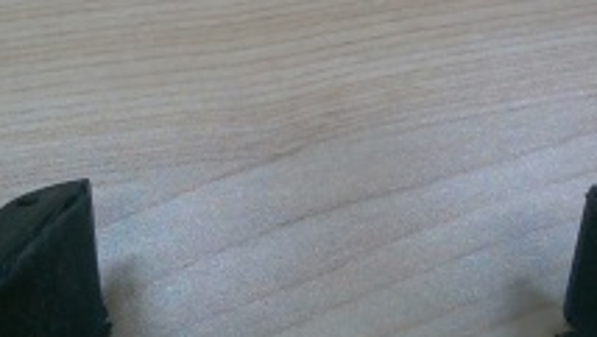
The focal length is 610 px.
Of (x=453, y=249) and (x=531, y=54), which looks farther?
(x=531, y=54)

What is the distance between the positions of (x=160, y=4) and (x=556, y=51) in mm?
86

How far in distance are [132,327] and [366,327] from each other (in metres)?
0.039

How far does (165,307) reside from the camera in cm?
10.0

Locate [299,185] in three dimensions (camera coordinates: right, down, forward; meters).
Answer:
(0.000, 0.003, 0.113)

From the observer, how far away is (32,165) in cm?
11.3

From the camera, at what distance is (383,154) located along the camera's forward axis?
11.6 centimetres

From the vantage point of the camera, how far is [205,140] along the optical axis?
0.384 ft

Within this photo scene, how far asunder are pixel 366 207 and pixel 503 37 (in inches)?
2.02

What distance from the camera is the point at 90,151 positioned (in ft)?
0.378

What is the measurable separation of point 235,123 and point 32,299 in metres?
0.059

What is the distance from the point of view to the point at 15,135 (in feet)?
0.382

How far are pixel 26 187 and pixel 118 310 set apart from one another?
31mm

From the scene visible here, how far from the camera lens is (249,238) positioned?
0.352 ft

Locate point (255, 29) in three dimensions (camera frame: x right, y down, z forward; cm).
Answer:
(-0.9, -3.0, 13.1)

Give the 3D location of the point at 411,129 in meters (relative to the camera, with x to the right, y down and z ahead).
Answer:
(0.022, -0.008, 0.119)

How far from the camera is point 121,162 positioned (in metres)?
0.114

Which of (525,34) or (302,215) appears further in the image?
(525,34)

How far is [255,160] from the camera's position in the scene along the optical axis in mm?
115

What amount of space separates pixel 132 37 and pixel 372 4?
5.3 centimetres
